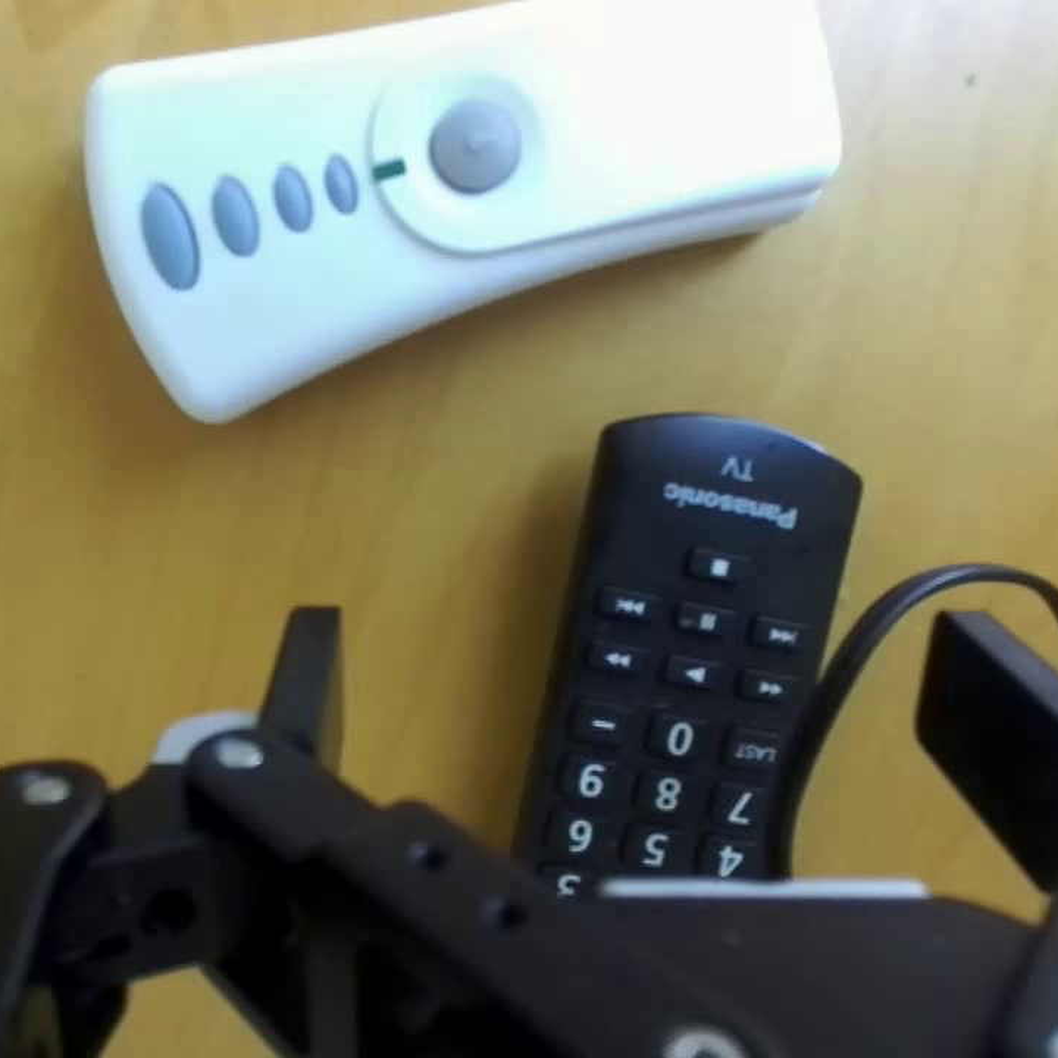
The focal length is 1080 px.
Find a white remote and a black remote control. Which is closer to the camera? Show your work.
White remote: pixel (353, 181), depth ≈ 17.7 cm
Black remote control: pixel (719, 501), depth ≈ 19.8 cm
Depths: 17.7 < 19.8
Closer: white remote
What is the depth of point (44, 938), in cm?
8.8
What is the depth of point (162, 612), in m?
0.214
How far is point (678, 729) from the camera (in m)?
0.200
